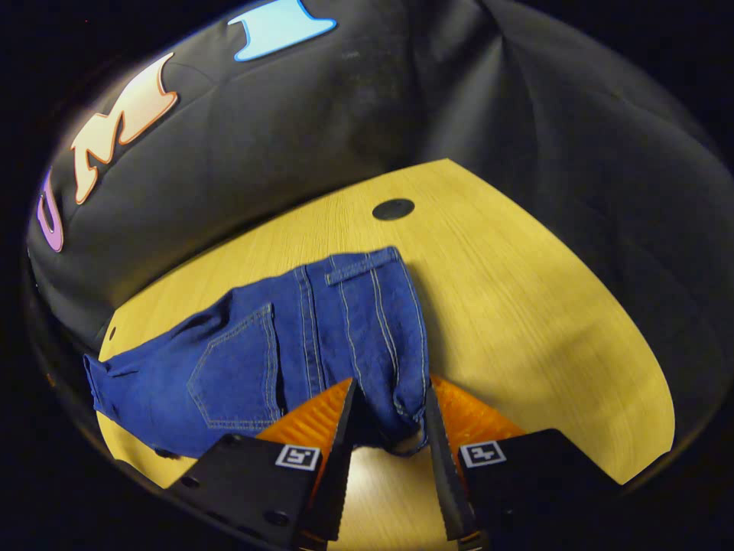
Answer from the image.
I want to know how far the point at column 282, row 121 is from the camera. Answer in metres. Around 0.296 m
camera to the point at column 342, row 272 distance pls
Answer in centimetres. Around 19.8 cm
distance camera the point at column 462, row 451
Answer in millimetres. Around 57 mm
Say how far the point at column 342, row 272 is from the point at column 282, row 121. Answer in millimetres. Around 306 mm
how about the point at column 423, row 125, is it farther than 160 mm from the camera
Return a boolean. True
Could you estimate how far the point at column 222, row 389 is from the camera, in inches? Around 6.1 in
